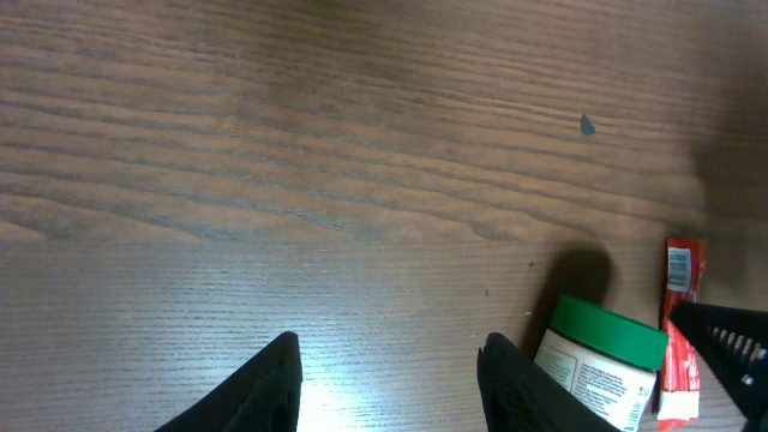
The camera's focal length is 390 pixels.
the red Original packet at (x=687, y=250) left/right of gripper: Right.
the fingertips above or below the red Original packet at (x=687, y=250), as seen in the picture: Below.
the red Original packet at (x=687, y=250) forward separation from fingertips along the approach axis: 8 inches.
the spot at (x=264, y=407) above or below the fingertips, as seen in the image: Below.
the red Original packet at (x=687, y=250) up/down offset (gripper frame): 3 inches down.
